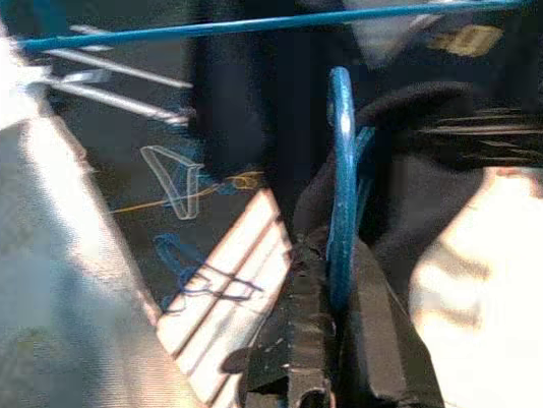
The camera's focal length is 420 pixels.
If you measured straight from the spot at <326, 292> to the spot at <476, 337> with a ruler, what would you get, in centimetres? Just the number.

91

Depth reading at the spot at <327, 275>, in centimetres? Just the number.

7

Report the depth value at the spot at <476, 337>. Give it in centimetres. Just the number.

84

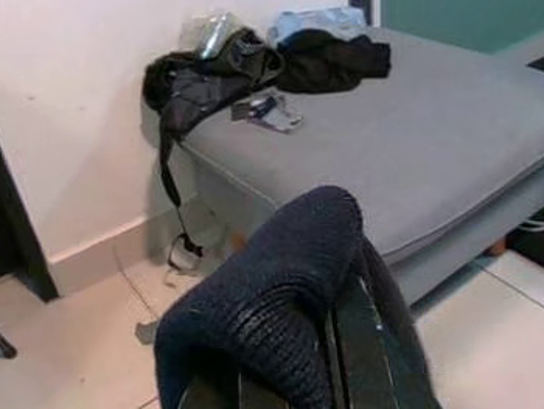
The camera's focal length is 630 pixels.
If you measured straight from the spot at <198, 174> to the spot at <428, 271> with a ruler, what would you get, in centimetres? Just the number.

44

Depth reading at the spot at <198, 174>, in centimetres? Just the number.

115

Report the depth value at the spot at <168, 146>. Give it in centimetres. Just the number.

112

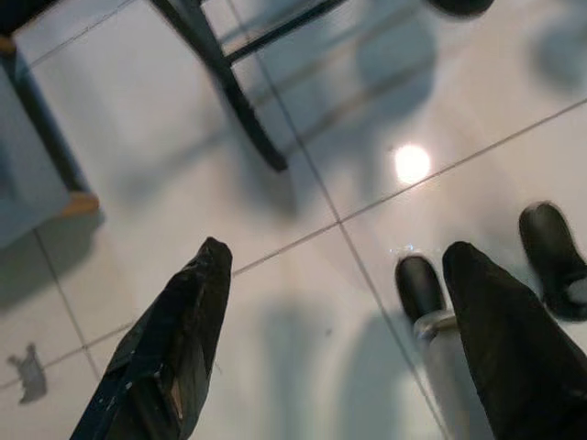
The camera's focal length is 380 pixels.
If you measured straight from the spot at <455, 227> to the spot at <322, 261> with a ruler, what would you get, in centimetres? Just the number.

22

Depth reading at the spot at <469, 260>, in centimetres? Just the number.

10

Report the depth value at the spot at <322, 261>. Give it in centimetres. Just the number.

63

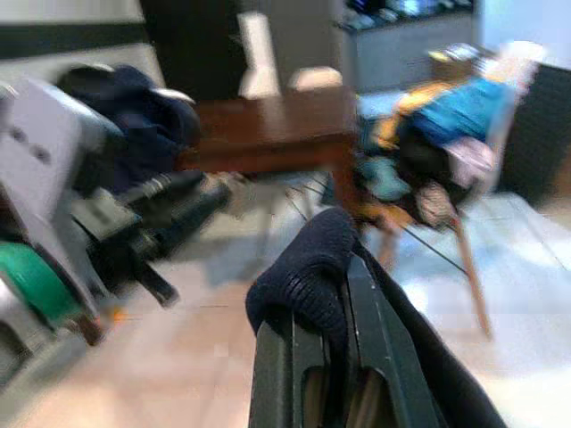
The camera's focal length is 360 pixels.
If you measured straight from the spot at <295, 335> to the spot at <426, 102> with a ruler, what would you get, in centimetres? Just the number.

92

Depth reading at the spot at <59, 325>, in centimetres? Just the number.

18

Report the depth value at the spot at <73, 273>. Give it in centimetres. Just the number.

17

